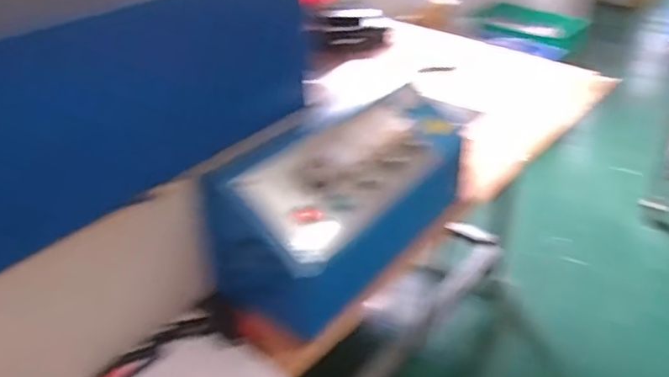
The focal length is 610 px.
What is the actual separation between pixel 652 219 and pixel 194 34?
6.233ft

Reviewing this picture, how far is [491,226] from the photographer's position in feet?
5.95

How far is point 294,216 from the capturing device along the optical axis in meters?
0.88

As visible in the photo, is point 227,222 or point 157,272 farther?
point 157,272

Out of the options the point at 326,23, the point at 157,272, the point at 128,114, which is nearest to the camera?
the point at 128,114

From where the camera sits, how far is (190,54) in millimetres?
859

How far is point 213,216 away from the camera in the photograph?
34.58 inches

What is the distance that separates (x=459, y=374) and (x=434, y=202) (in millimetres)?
763

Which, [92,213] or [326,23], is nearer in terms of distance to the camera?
[92,213]

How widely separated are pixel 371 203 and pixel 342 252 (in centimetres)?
9.1

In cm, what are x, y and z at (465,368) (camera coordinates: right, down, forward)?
(36.2, 48.5, 170.9)

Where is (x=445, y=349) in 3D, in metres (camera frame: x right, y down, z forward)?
(0.308, 0.437, 1.716)

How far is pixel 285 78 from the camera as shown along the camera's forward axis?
1008mm

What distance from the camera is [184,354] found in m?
0.90

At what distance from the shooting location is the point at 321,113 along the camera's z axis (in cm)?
104.6

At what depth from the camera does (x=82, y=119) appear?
0.81m

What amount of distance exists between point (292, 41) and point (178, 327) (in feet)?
1.57

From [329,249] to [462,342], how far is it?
0.99 meters

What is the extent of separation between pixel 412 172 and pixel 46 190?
0.54 m

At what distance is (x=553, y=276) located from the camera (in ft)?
7.41

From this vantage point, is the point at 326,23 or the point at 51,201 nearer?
the point at 51,201

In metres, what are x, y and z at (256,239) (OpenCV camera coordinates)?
(-0.107, 0.067, 0.861)

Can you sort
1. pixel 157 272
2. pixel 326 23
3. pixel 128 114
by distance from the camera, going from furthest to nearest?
pixel 326 23
pixel 157 272
pixel 128 114
